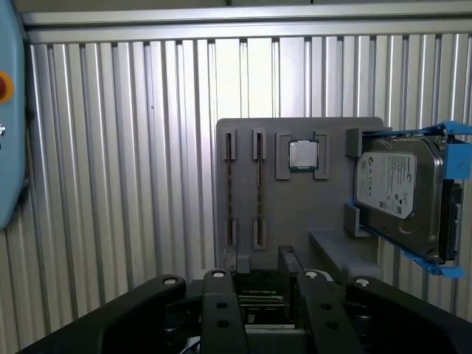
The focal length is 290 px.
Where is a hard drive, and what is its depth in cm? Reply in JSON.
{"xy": [408, 206], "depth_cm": 25.1}
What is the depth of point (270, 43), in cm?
35.1
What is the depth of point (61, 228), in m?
0.381
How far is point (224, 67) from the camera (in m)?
0.355
